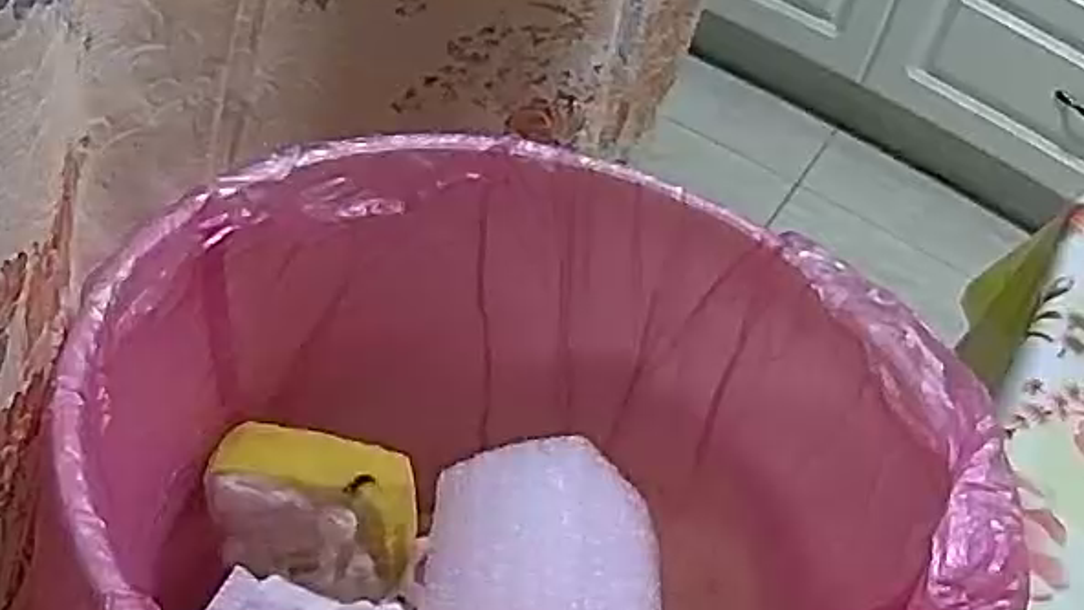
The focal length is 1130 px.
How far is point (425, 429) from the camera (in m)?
0.42
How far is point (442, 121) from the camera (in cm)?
41.2
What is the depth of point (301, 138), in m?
0.38
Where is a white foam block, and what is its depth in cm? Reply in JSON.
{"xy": [541, 555], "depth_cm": 32.3}
